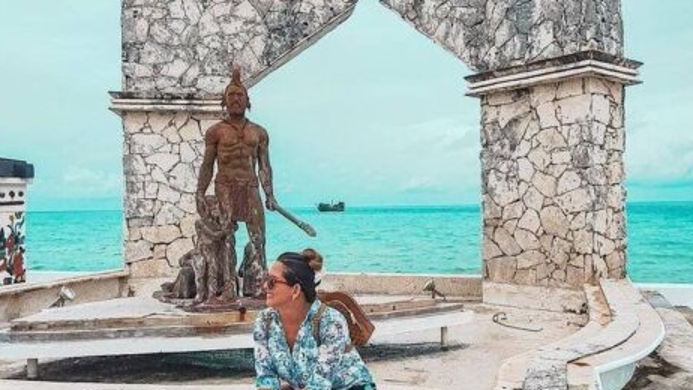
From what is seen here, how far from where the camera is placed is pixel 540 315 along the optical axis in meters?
8.27

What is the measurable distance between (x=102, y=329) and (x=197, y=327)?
2.34 ft

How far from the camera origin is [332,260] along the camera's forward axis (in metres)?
43.9

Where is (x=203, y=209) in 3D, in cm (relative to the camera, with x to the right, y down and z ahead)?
(-137, 14, 639)

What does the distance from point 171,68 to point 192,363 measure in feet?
20.4

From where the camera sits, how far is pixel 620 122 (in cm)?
865

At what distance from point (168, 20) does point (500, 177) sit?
587 centimetres

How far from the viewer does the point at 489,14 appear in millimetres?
9498

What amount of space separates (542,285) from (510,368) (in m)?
5.35

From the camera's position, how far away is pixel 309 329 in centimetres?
297

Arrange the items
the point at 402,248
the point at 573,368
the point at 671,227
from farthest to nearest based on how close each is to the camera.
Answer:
the point at 671,227, the point at 402,248, the point at 573,368

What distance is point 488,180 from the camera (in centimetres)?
969

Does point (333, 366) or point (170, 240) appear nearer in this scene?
point (333, 366)

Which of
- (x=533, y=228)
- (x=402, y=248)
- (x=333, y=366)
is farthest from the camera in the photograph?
(x=402, y=248)

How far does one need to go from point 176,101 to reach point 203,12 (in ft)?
5.07

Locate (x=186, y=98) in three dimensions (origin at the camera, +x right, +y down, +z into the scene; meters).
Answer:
(-2.55, -1.55, 10.67)

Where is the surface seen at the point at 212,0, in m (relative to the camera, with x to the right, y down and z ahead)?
(-2.19, -3.19, 10.90)

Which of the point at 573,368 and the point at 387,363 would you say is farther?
the point at 387,363

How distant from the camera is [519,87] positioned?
9.10 m

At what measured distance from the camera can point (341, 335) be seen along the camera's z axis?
2.97 m

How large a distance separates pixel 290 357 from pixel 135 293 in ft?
27.2

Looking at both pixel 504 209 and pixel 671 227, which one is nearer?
pixel 504 209

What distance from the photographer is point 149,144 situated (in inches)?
423
